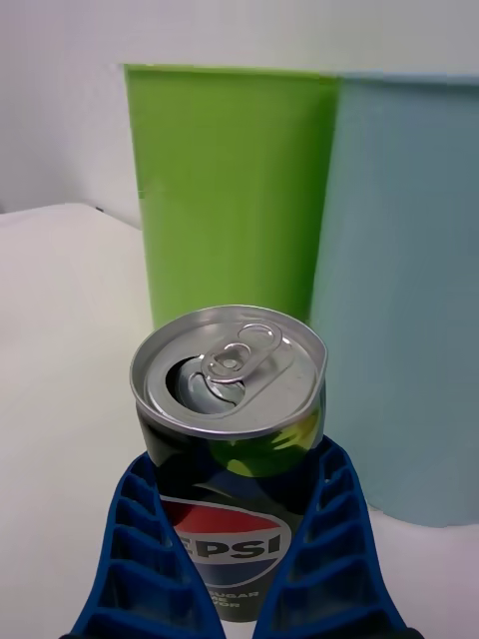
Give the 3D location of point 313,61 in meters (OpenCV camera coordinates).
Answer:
(0.065, -0.215, 0.320)

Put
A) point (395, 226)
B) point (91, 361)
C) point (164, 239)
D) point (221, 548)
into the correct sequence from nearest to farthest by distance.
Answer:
point (221, 548) → point (395, 226) → point (164, 239) → point (91, 361)

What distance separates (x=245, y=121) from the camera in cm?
21.1

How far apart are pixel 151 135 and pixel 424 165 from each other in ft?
0.54

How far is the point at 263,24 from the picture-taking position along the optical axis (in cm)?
33.8

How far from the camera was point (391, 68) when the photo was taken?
28.3cm

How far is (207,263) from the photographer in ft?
0.87

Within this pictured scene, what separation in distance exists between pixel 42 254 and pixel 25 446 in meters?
0.35

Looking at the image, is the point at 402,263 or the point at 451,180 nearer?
the point at 451,180

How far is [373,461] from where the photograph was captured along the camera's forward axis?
0.718ft

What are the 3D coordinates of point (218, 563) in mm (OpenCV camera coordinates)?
(-5, 77, 123)

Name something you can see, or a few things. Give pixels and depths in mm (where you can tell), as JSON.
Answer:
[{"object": "can", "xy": [236, 400]}, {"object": "light blue bin", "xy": [408, 300], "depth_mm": 165}]

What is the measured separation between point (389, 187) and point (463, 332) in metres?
0.07

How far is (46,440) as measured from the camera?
269 mm

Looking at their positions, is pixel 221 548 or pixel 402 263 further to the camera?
pixel 402 263

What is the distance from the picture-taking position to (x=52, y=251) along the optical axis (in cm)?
54.5

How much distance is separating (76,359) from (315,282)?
22.7 cm

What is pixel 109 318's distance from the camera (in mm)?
403
